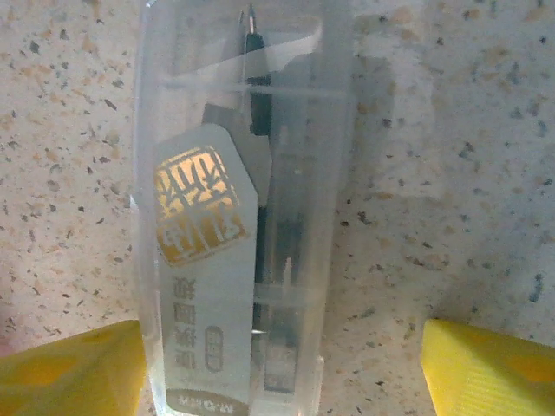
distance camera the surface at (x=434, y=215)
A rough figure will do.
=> 8 centimeters
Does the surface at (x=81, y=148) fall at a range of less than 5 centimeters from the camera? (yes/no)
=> No
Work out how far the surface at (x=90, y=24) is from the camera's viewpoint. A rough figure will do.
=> 8 centimeters
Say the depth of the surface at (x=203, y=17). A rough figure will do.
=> 8 centimeters
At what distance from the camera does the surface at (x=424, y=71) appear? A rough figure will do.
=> 7 centimeters
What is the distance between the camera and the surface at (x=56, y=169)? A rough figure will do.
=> 9 centimeters
